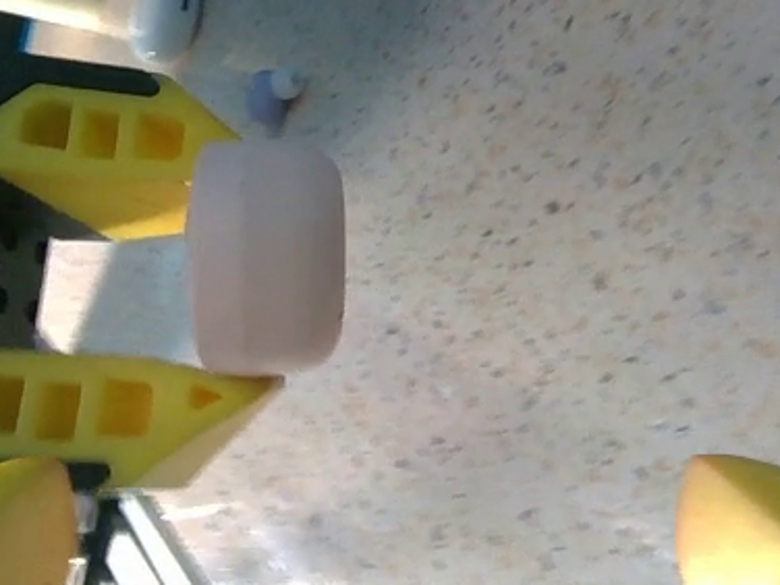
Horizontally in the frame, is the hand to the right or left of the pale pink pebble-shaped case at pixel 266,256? Right.
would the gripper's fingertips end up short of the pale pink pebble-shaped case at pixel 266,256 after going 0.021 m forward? Yes.
